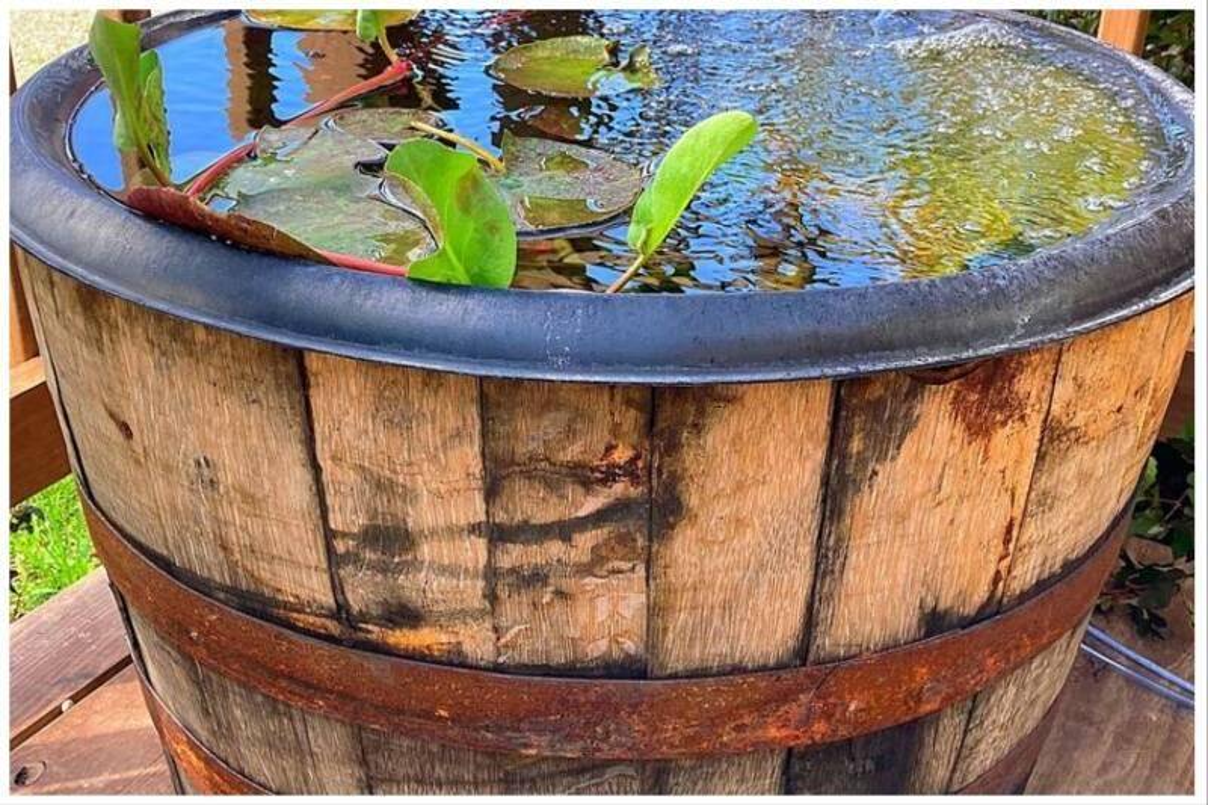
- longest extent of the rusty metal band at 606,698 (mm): 571
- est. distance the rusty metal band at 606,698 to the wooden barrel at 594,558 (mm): 104
